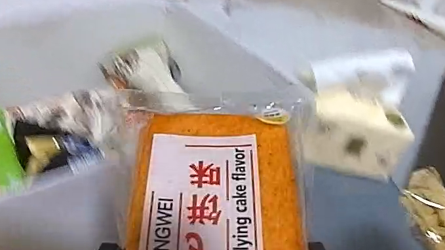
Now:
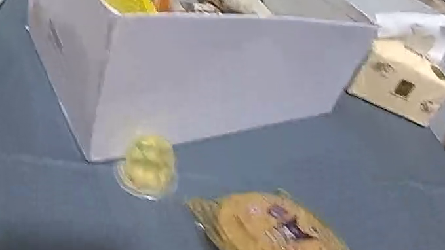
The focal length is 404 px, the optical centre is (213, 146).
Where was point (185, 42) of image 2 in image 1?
[32, 216]
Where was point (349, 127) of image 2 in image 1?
hidden
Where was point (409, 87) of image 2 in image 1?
[360, 144]
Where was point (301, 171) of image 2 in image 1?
out of view
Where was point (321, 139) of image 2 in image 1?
hidden
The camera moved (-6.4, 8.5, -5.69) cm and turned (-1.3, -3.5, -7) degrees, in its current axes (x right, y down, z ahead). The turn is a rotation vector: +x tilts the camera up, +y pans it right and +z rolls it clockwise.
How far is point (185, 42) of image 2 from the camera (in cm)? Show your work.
Same point in image 1: (32, 216)
Lens distortion: too large to triangulate
Depth ≈ 24.6 cm
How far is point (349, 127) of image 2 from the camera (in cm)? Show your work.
Same point in image 1: hidden, so can't triangulate
Depth ≈ 43.7 cm
